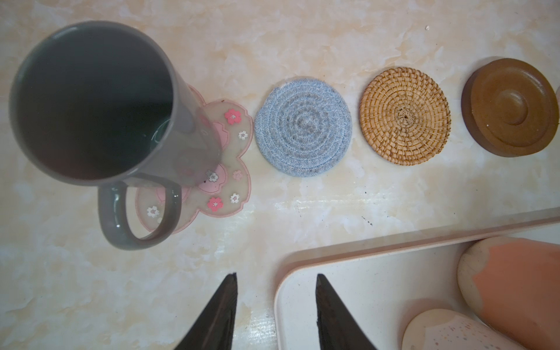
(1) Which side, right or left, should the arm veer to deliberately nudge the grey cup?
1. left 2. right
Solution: 1
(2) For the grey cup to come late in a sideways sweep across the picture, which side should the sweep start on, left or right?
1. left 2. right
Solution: 2
